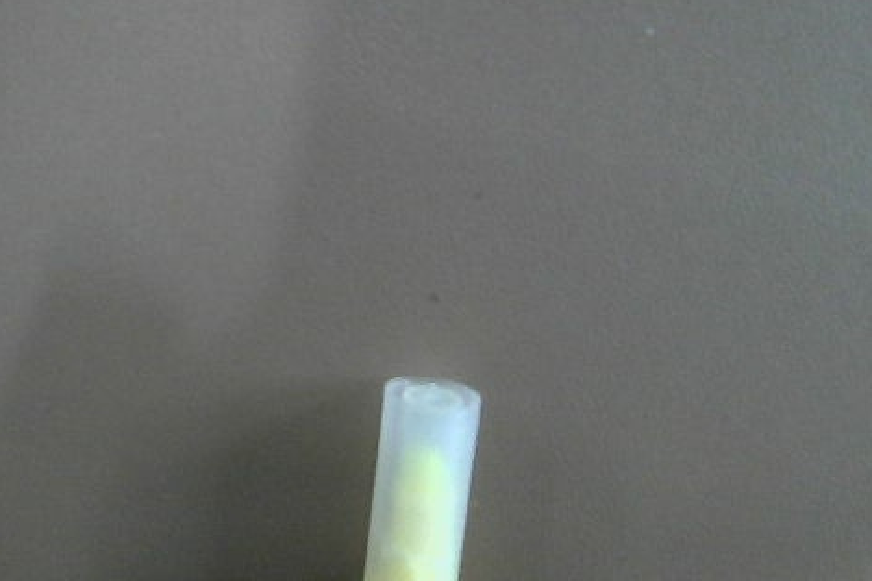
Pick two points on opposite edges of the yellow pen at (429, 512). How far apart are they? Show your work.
Real span ≈ 1.5 cm
Edges: (372, 506), (465, 517)
Apparent span = sqrt((465 - 372)^2 + (517 - 506)^2) = 94 px
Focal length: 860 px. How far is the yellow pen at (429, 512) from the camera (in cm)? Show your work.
Distance = focal length * real span / apparent span = 860 * 1.5 / 94 = 13.7 cm
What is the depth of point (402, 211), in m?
0.143
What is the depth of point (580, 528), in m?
0.149
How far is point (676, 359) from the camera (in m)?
0.145
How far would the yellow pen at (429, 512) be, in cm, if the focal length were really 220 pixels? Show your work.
Distance = focal length * real span / apparent span = 220 * 1.5 / 94 = 3.5 cm
